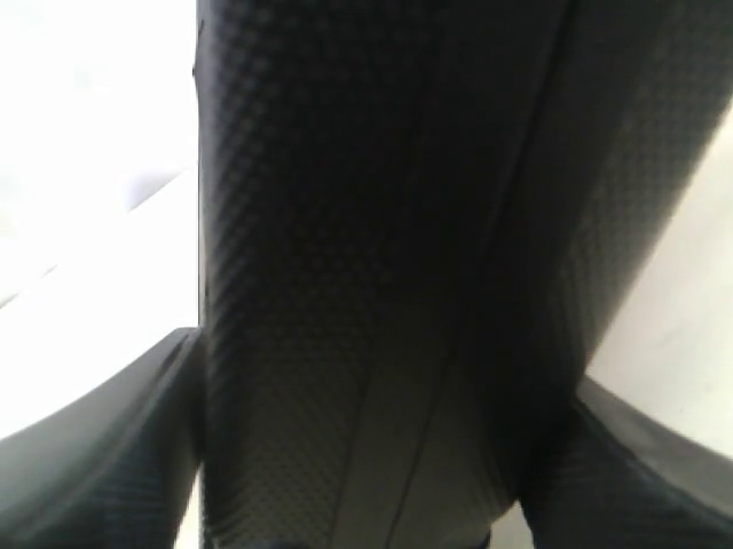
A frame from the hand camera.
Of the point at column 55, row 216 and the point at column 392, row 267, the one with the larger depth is the point at column 55, row 216.
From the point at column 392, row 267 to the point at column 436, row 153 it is 16 mm.
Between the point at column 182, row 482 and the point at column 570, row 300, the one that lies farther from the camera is the point at column 182, row 482.
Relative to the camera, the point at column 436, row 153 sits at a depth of 66 mm.
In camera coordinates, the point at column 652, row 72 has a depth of 64 mm.
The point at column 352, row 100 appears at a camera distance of 62 mm.
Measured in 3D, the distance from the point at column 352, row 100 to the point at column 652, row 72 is 34 mm.
